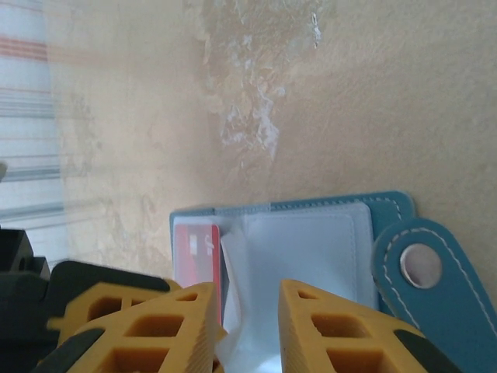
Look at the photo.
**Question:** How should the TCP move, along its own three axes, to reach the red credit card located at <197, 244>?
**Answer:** left 2.9 centimeters, down 3.3 centimeters, forward 6.7 centimeters

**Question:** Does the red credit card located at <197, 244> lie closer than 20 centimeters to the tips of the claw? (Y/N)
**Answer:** Y

